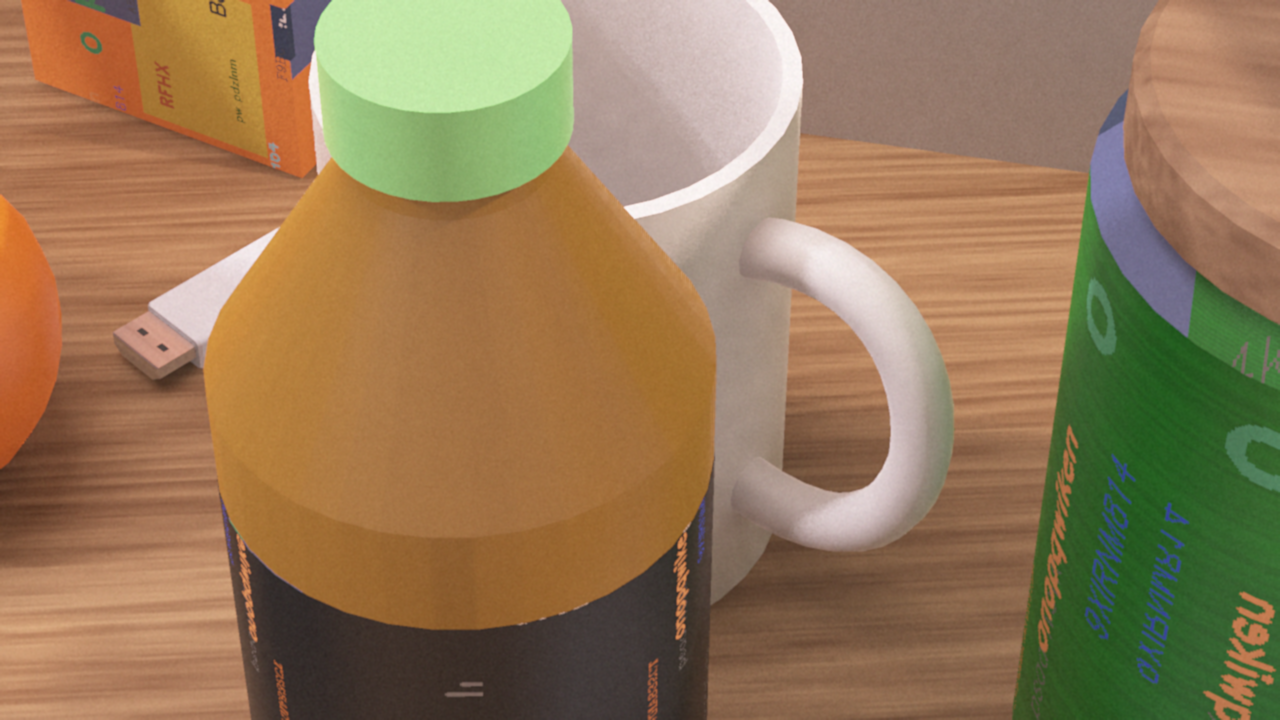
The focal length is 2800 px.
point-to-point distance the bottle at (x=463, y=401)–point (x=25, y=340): 0.166 m
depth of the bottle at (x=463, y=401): 0.333 m
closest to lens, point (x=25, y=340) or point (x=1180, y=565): point (x=1180, y=565)
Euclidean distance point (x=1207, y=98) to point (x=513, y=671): 0.115 m
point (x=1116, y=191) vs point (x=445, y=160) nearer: point (x=445, y=160)
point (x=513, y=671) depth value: 0.353 m
